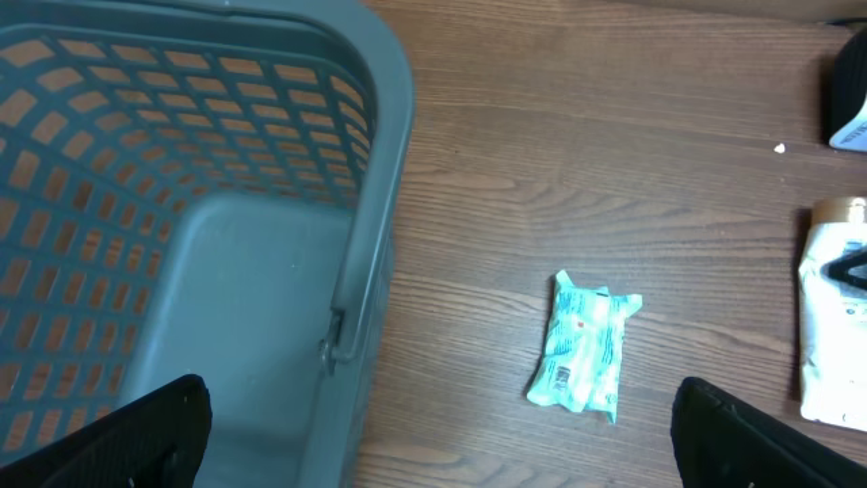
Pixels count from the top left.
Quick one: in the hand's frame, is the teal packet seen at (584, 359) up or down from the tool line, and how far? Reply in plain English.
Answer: The up/down move of the end effector in its own frame that lines it up with the teal packet seen at (584, 359) is 19.9 cm down.
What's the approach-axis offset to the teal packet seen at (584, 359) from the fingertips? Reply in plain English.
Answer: For the fingertips to be even with the teal packet seen at (584, 359), the arm must advance 24.4 cm.
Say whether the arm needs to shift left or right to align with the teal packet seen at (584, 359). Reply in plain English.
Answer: In this image, the teal packet seen at (584, 359) sits on the gripper's right.
